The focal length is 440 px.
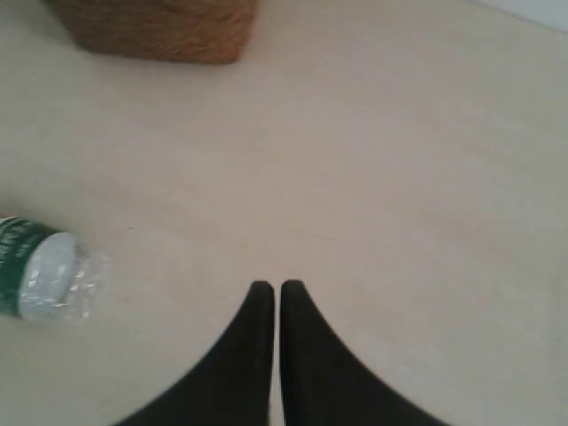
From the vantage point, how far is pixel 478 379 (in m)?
0.310

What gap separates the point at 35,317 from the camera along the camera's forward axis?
0.937 ft

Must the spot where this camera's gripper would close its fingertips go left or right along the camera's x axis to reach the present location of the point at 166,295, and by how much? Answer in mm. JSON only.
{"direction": "left", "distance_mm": 87}

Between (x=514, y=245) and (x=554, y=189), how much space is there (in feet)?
0.209

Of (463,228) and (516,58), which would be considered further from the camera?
(516,58)

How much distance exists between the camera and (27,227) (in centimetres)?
28.8

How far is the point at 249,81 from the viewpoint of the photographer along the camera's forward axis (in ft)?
1.314

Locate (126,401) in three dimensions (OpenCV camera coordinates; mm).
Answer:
(-107, 142, 303)

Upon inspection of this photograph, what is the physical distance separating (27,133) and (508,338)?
418 mm

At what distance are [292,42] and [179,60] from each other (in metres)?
0.107

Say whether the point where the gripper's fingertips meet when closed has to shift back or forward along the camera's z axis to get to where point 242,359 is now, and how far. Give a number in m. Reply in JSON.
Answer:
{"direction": "back", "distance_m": 0.043}

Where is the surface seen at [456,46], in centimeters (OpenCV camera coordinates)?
(16.5, -14.1, 41.8)

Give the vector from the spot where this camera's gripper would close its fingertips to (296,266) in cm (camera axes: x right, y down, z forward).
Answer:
(1.1, 2.4, 21.8)

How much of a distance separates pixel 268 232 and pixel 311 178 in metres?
0.059

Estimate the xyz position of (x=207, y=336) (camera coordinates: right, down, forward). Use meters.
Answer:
(-0.055, 0.103, 0.319)

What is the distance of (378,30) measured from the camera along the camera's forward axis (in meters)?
0.424

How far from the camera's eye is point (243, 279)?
13.17 inches

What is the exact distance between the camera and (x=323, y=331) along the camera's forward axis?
8.9cm

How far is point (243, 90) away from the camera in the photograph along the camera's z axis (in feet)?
1.304

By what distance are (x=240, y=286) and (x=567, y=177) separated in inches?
11.21

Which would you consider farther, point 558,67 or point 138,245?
point 558,67

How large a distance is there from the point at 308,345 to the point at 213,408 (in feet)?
0.083

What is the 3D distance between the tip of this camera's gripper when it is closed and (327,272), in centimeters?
22.1

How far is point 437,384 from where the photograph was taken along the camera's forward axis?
309 mm

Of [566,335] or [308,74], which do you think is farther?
[308,74]
